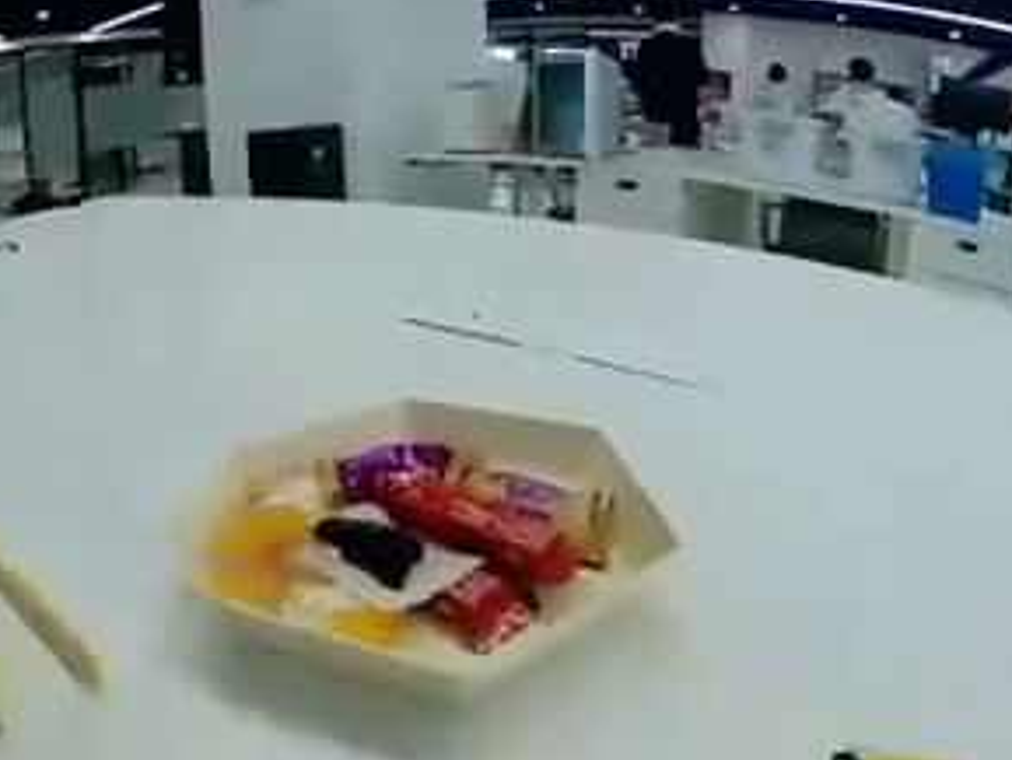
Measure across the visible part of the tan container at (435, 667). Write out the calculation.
Real size ≈ 19.6 cm
Edges: (203, 513), (642, 581)
Size in the image = √((642 − 203)² + (581 − 513)²) = 444 px
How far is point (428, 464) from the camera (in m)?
0.368
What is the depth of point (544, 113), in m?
2.507
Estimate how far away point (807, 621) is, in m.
0.278
